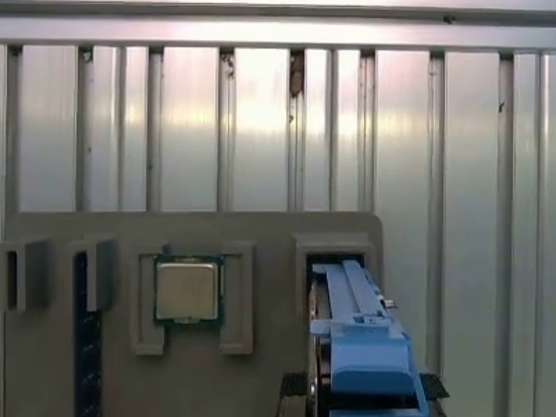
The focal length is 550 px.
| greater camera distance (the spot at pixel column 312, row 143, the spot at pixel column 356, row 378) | The spot at pixel column 312, row 143 |
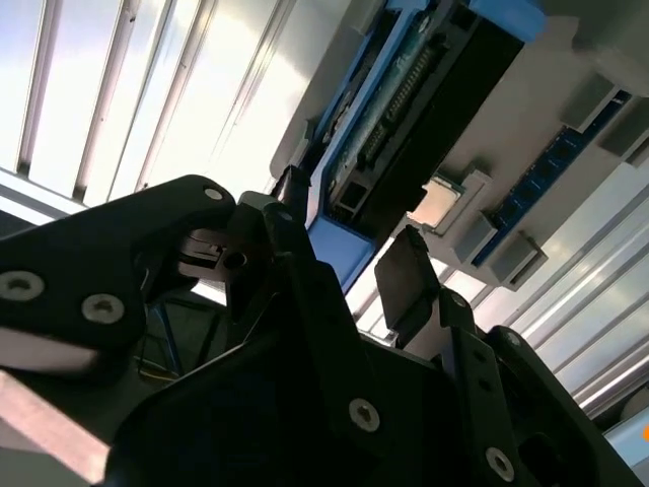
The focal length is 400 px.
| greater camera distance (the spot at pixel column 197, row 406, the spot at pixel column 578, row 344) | The spot at pixel column 578, row 344 |
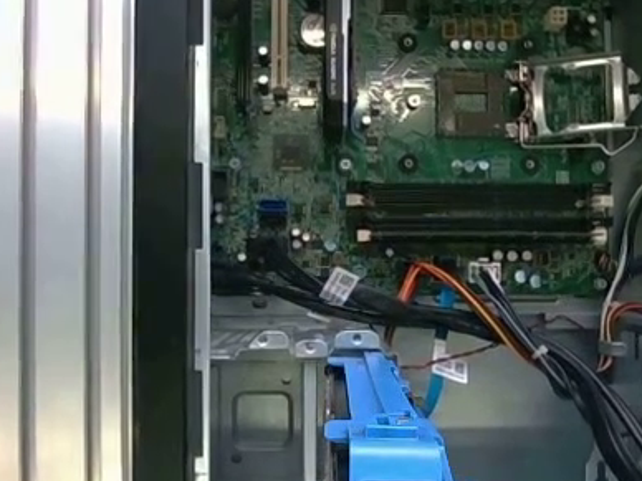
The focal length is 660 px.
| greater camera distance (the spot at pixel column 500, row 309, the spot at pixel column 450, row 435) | The spot at pixel column 450, row 435 |
